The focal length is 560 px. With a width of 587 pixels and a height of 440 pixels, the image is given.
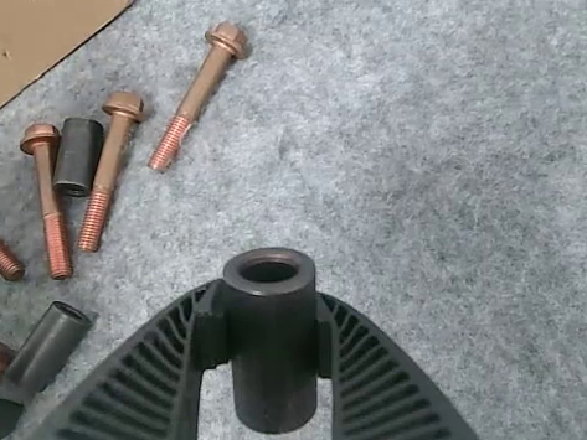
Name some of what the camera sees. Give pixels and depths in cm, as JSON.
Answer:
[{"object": "sleeve", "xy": [268, 366], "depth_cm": 12.1}]

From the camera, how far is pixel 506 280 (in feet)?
0.682

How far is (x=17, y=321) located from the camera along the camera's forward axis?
0.259m

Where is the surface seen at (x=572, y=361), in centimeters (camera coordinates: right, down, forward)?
(9.7, 4.9, 19.5)

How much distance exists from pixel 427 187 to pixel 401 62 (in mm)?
59

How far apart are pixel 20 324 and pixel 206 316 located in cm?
17.9

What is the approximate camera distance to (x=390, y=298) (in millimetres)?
217

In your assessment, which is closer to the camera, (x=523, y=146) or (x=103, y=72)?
(x=523, y=146)

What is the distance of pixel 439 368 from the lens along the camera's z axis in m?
0.205

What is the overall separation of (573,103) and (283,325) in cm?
16.7

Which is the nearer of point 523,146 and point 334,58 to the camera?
point 523,146

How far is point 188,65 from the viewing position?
275 mm

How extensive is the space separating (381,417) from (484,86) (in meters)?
0.178

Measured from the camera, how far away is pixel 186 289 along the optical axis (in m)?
0.241

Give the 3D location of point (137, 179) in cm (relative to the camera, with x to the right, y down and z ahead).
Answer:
(-7.3, -1.9, 26.4)

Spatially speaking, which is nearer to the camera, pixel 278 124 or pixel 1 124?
pixel 278 124

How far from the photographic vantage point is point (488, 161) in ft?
0.728

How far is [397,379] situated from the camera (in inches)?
3.94
